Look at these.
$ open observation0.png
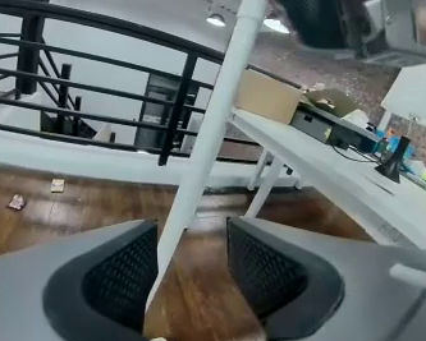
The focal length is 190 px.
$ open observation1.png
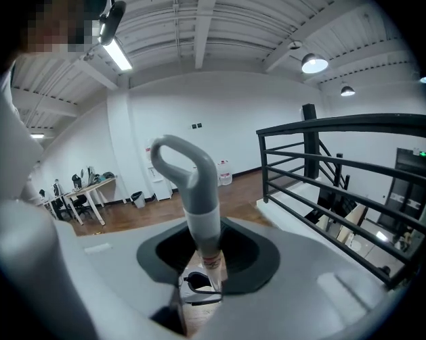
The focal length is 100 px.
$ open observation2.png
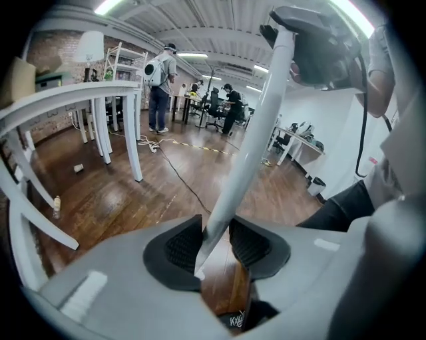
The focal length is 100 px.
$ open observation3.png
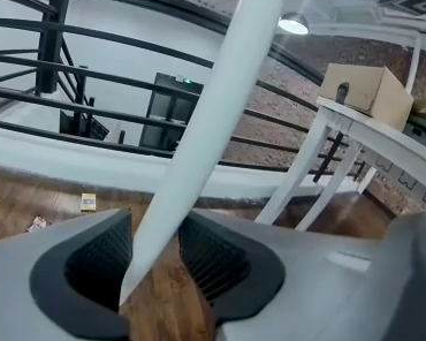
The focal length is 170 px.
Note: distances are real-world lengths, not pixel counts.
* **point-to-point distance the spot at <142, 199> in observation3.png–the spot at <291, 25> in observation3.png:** 3.24 meters
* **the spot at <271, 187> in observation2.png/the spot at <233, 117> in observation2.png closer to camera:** the spot at <271, 187> in observation2.png
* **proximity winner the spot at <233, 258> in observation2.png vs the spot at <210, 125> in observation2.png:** the spot at <233, 258> in observation2.png
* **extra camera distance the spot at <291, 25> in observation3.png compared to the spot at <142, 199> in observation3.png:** 1.33 meters
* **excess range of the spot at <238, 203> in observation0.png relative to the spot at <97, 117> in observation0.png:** 0.52 meters
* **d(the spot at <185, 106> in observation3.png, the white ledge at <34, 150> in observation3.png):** 6.50 meters
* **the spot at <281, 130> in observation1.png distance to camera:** 0.72 meters
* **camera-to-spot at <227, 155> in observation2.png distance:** 1.70 meters
